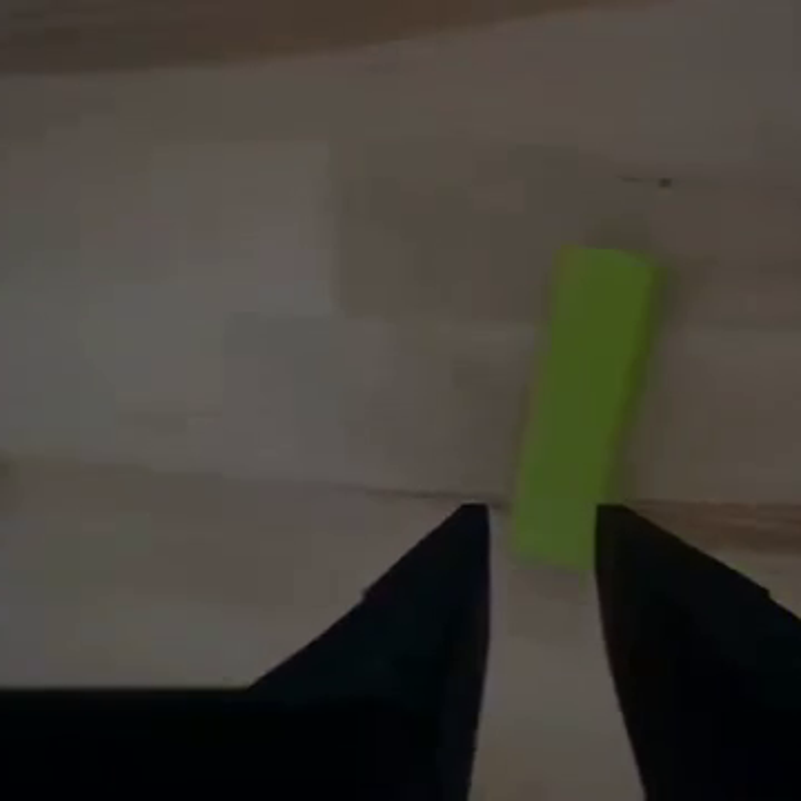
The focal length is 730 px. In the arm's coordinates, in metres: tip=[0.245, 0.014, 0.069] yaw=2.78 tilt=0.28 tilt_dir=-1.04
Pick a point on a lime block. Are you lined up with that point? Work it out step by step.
Lime block: pixel (584, 401)
Spot straight below the gripper: (582, 428)
Offset right in the picture: about 0.000 m
Offset up in the picture: about 0.006 m
Picture right, in the arm's axes = (cos(yaw), sin(yaw)) = (cos(2.78), sin(2.78)) = (-0.935, 0.354)
Picture up, in the arm's axes = (-sin(yaw), cos(yaw)) = (-0.354, -0.935)
Move = offset right * picture right + offset up * picture up = 0.000 * (-0.935, 0.354) + 0.006 * (-0.354, -0.935) = (-0.002, -0.006) m
Goal = tip + move = (0.245, 0.014) + (-0.002, -0.006) = (0.243, 0.008) m
Distance to move = sqrt((-0.002)^2 + (-0.006)^2) = 0.006 m
Lined up (within 0.02 m)? 0.006 < 0.02, so yes
